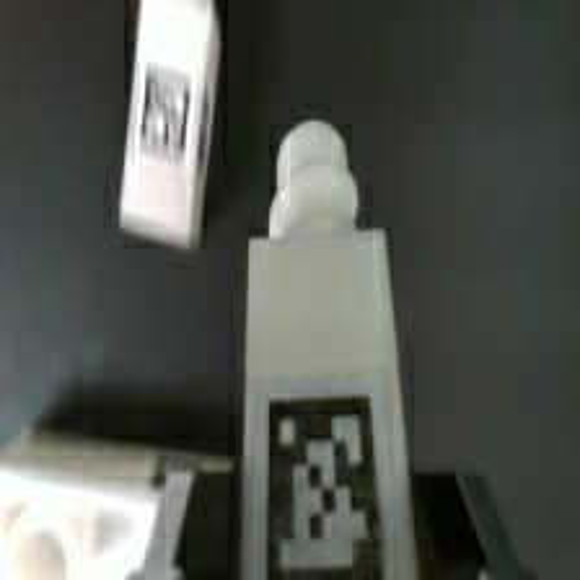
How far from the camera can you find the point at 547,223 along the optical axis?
0.225 m

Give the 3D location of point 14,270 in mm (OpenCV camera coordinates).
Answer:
(-144, -4, 210)

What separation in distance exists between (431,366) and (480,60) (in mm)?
95

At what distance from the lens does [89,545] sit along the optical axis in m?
0.218

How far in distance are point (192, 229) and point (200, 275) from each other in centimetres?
2.4

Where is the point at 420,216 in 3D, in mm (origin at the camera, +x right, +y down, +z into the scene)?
(68, -21, 220)

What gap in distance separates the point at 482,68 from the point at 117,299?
0.204 m

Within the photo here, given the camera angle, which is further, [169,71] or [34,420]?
[34,420]

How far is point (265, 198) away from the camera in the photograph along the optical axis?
21.5cm

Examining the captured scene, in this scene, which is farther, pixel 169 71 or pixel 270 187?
pixel 270 187

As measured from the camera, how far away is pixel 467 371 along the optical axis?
0.228 metres

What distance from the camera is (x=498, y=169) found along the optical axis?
0.727 ft

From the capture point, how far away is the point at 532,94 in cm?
22.1

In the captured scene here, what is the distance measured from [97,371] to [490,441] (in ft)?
0.708

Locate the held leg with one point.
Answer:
[322, 363]

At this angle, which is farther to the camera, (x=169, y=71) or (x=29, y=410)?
(x=29, y=410)

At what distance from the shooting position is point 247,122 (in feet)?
0.696

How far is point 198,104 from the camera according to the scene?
184 mm
